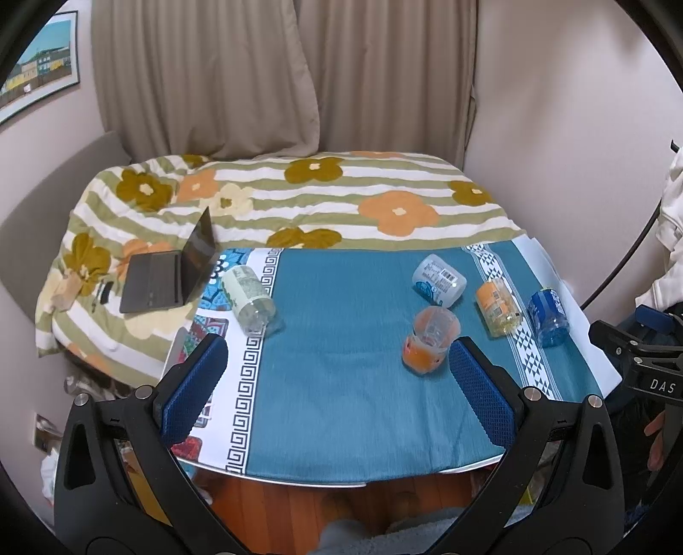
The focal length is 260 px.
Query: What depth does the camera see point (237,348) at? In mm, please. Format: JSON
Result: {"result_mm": 360}
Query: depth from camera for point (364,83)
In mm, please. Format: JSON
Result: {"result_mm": 1193}
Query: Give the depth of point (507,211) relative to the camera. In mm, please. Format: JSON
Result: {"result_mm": 1109}
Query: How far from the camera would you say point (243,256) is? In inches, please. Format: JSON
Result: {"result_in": 19.8}
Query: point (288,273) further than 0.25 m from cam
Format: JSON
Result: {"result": true}
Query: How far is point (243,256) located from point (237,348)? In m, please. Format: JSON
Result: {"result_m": 0.205}
